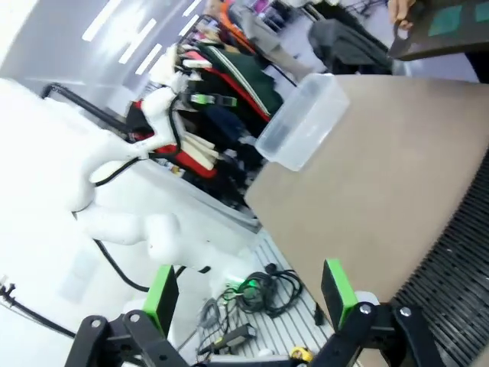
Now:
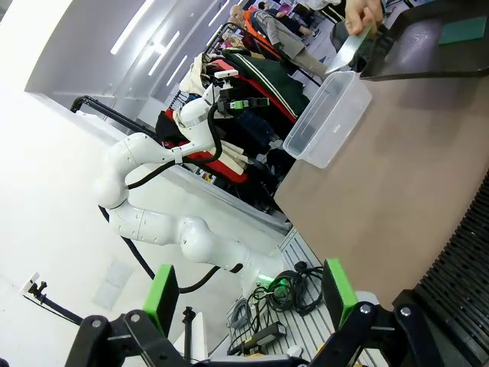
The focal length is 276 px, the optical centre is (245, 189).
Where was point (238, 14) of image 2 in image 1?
[214, 6]
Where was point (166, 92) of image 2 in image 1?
[137, 81]
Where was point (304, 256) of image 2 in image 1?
[274, 258]
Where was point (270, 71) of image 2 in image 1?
[243, 66]
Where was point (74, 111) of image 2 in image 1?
[44, 98]
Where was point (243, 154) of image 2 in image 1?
[213, 149]
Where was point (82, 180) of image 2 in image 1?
[49, 171]
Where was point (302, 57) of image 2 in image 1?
[276, 53]
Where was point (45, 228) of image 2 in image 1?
[11, 221]
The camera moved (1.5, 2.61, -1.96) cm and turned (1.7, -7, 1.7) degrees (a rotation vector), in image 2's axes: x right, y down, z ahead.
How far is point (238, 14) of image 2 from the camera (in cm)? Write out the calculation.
Match in image 1: (214, 6)
Lens distortion: too large to triangulate
Estimated depth ≈ 291.4 cm
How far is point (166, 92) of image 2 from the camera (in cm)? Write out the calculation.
Match in image 1: (137, 81)
Lens distortion: too large to triangulate
Estimated depth ≈ 641.8 cm
